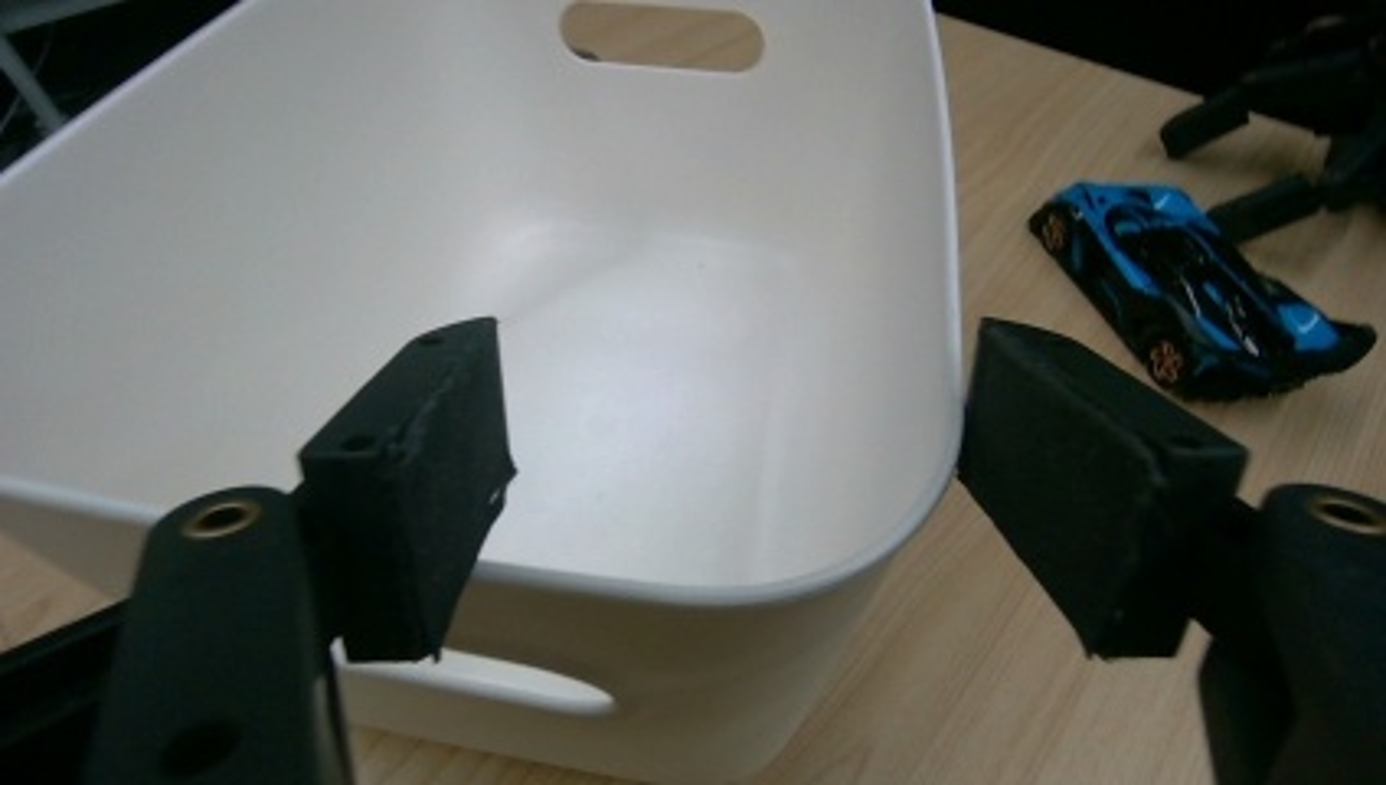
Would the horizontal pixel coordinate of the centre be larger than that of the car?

no

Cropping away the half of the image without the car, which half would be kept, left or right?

right

